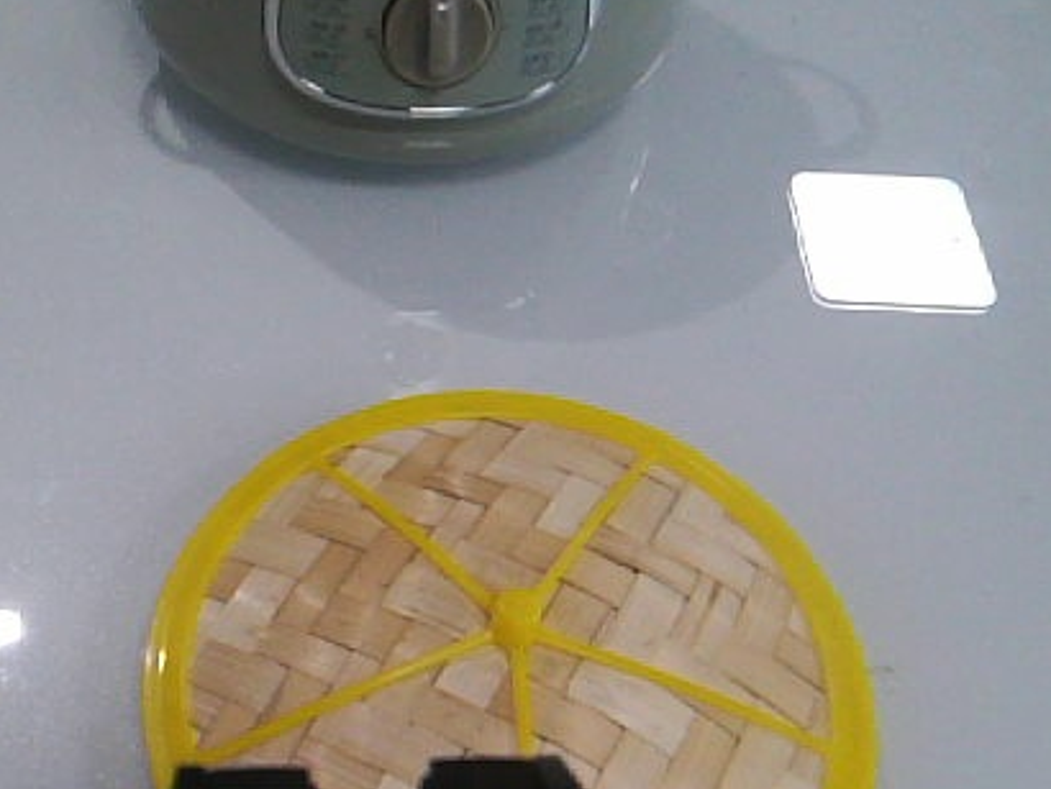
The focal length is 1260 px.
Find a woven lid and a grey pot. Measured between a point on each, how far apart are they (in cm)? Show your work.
Woven lid: pixel (542, 593), depth ≈ 37.7 cm
Grey pot: pixel (413, 32), depth ≈ 46.0 cm
Difference in the image plane ≈ 20.2 cm
Depth difference = 46.0 - 37.7 = 8.3 cm
Distance = √(difference in the image plane² + depth difference²) = √(20.2² + 8.3²) = 21.8 cm
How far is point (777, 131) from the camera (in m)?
0.575
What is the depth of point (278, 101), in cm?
50.6
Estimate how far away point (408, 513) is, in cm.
40.5
